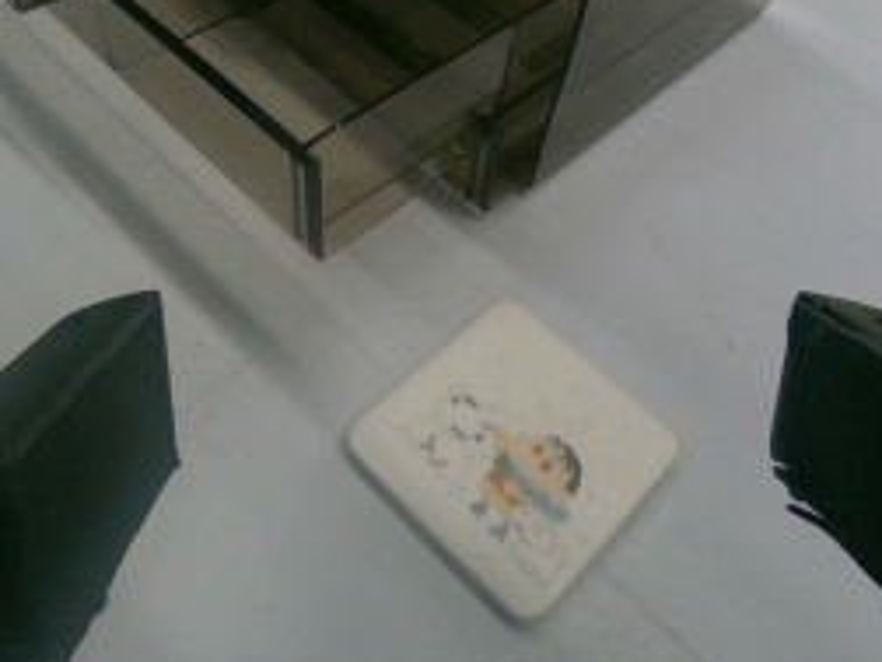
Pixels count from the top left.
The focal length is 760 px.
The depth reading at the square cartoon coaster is 178 millimetres.
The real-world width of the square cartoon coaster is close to 57 millimetres.
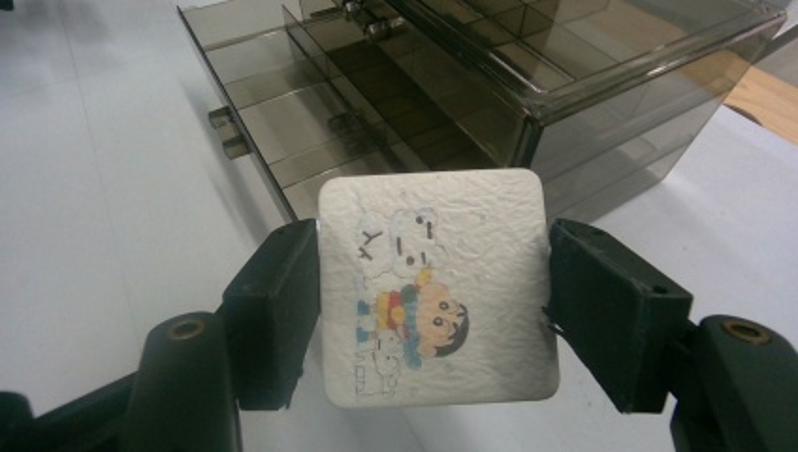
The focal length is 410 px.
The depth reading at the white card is 93 millimetres.
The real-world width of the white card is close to 50 millimetres.
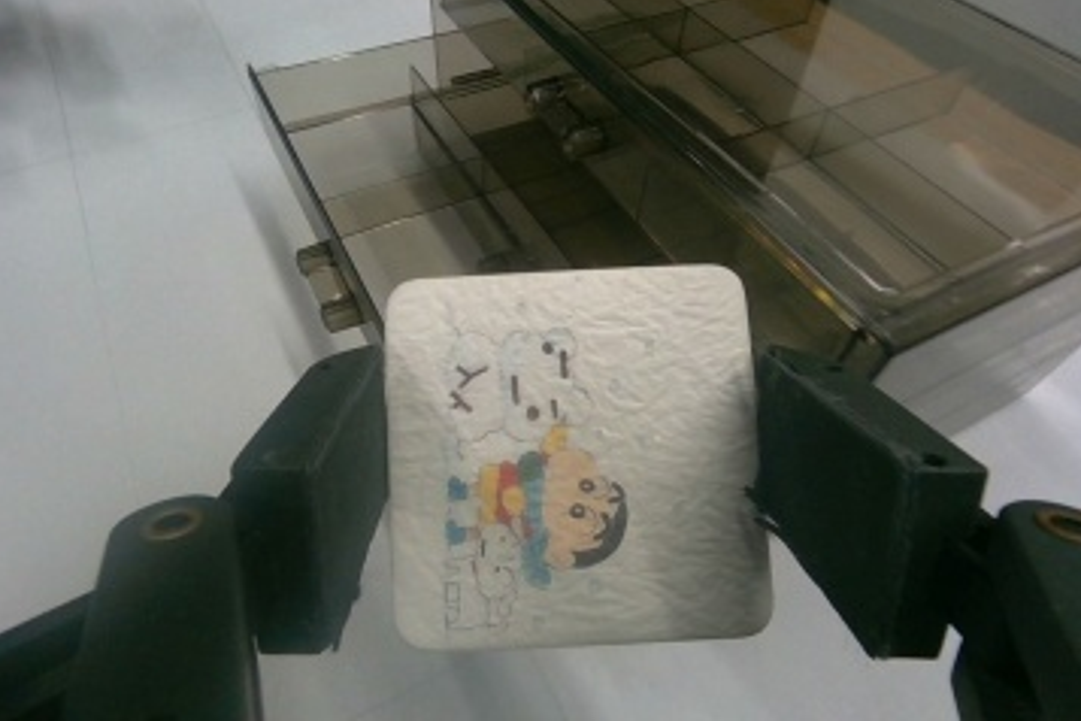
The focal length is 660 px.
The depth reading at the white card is 86 millimetres.
